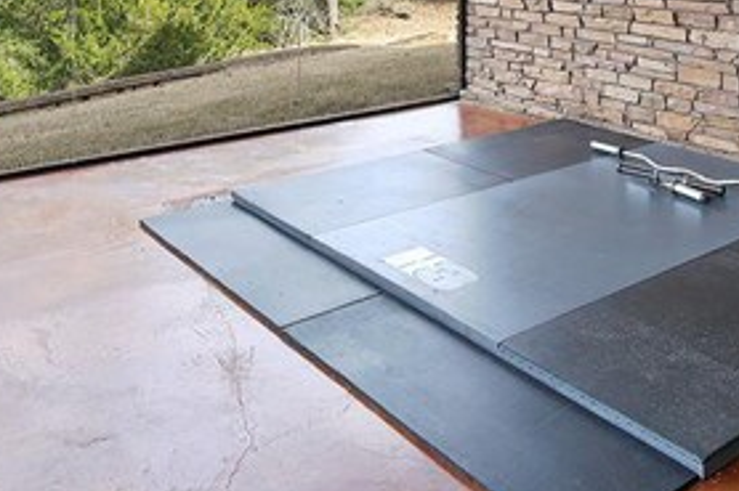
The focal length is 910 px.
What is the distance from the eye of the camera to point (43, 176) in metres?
5.41

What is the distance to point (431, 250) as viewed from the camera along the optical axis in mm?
3961

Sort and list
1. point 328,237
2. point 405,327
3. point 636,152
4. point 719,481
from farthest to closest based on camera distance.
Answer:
point 636,152, point 328,237, point 405,327, point 719,481

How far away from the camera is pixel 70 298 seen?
3691 mm

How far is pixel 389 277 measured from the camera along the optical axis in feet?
12.1

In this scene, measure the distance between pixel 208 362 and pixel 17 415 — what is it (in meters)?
0.64

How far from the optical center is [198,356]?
3237mm

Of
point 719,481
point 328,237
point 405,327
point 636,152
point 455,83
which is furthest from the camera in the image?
point 455,83

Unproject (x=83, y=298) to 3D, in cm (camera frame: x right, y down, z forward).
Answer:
(-115, 21, 369)

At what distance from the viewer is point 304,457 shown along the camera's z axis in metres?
2.68

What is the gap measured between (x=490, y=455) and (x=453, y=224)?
180 cm

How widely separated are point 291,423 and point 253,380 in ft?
0.95

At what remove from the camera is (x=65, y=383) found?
10.0ft

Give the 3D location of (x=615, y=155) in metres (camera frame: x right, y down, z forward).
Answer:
(1.45, -0.55, 5.43)

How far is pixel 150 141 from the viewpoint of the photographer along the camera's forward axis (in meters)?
6.05

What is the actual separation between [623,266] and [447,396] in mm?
1244

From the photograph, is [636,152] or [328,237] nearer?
[328,237]

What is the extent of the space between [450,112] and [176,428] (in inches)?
182

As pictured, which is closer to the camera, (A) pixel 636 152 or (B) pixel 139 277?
(B) pixel 139 277

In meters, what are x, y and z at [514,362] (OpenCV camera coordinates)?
(0.47, 0.37, 3.07)

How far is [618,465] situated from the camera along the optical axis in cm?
258

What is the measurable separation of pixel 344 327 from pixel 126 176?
100 inches

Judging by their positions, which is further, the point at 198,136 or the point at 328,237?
the point at 198,136
